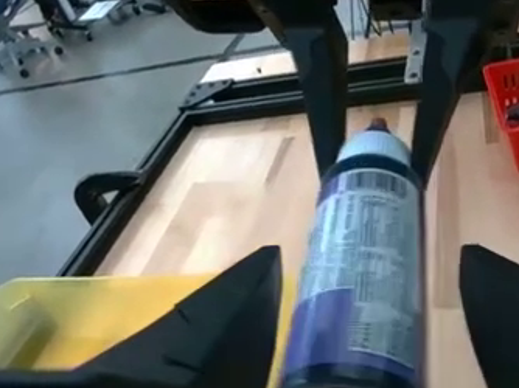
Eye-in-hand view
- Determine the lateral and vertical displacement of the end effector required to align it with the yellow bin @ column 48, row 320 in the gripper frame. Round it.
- To line the gripper up with the yellow bin @ column 48, row 320 in its own frame, it should move 9 inches left and 8 inches down.
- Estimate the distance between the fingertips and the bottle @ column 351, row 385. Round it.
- The distance separating the bottle @ column 351, row 385 from the fingertips is 1 inch.
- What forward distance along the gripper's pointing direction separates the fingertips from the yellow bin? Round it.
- The approach-axis offset between the TCP and the yellow bin is 9 inches.
